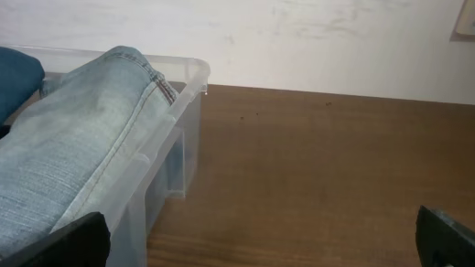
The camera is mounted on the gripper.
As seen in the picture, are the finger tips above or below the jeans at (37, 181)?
below
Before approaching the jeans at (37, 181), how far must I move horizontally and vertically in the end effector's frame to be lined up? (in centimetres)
left by 13.2 centimetres, down by 4.0 centimetres
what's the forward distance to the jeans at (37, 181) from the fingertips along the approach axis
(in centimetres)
7.7 centimetres
